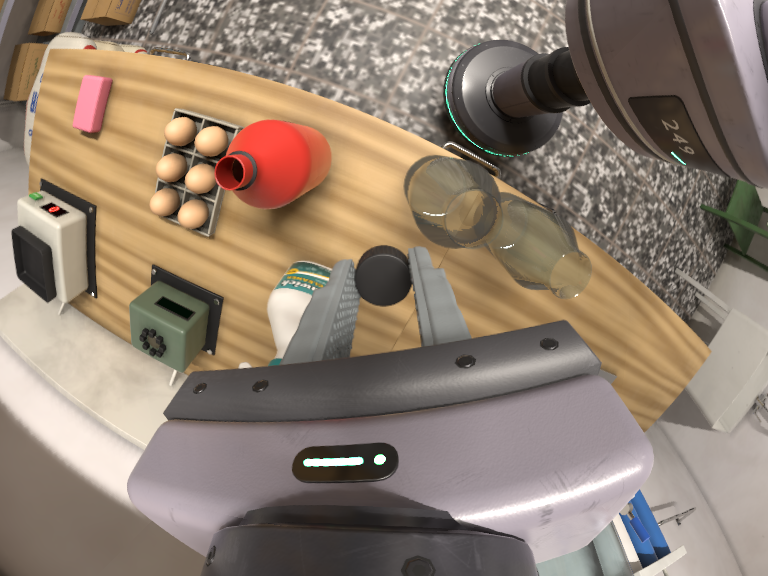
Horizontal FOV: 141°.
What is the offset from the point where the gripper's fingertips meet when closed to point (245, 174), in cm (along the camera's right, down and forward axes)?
(-10.3, -7.5, 2.1)

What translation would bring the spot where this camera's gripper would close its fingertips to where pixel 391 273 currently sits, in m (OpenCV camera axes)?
(0.004, 0.002, -0.013)

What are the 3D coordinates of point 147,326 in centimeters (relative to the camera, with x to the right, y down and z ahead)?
(-37.7, 6.1, 39.7)

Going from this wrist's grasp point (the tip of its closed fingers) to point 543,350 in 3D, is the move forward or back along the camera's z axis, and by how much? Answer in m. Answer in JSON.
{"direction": "back", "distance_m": 0.121}

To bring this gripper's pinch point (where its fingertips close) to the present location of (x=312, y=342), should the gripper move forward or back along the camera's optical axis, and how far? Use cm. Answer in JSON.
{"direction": "back", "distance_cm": 8.0}

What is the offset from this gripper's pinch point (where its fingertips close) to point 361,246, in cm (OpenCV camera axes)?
(-3.2, -5.0, 26.2)

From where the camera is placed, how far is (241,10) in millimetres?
861

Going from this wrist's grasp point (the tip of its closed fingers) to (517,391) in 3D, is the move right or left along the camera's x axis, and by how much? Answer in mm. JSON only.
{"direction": "right", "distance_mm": 28}

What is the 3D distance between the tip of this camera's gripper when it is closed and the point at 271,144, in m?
0.160

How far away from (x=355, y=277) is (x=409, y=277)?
0.030m

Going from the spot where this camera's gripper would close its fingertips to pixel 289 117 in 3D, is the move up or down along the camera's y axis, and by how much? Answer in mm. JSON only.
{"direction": "up", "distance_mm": 221}

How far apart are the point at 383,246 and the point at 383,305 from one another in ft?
0.112

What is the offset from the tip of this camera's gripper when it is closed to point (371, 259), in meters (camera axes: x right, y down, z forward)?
(-0.006, -0.006, -0.016)

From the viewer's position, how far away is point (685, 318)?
1528mm

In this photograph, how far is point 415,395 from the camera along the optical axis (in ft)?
0.201

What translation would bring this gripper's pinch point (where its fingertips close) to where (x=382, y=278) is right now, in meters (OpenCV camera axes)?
(-0.001, 0.004, -0.012)

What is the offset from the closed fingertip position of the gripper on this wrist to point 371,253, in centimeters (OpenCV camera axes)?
(-0.7, -1.0, -1.2)

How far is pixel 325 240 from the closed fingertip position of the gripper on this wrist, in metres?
0.278

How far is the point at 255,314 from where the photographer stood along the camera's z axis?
19.66 inches

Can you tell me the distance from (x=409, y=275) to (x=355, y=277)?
1.18 inches
